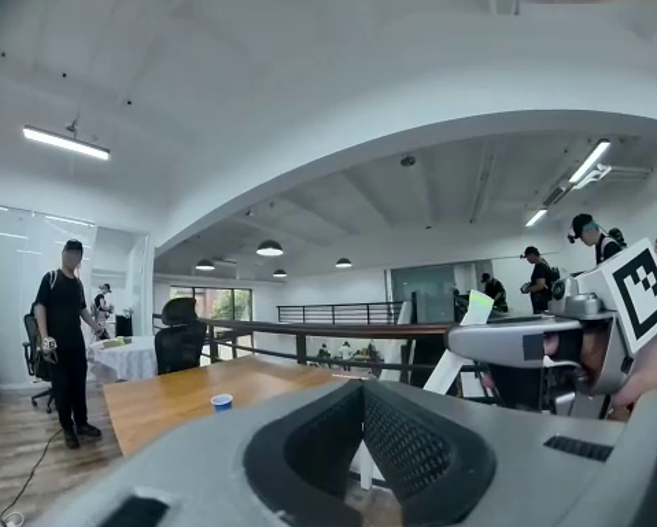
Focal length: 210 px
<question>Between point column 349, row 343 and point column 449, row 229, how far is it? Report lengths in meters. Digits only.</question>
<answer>6.09</answer>
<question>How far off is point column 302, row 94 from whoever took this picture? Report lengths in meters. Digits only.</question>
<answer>1.67</answer>
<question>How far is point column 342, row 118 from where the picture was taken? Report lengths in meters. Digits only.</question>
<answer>1.37</answer>
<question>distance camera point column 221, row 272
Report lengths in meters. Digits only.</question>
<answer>6.87</answer>
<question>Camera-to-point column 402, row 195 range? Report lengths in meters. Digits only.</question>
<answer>4.79</answer>
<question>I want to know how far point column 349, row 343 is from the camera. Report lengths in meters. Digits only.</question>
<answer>8.50</answer>
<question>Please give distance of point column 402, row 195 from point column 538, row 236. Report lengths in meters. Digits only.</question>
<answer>4.89</answer>
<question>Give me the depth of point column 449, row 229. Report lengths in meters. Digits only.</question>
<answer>6.09</answer>
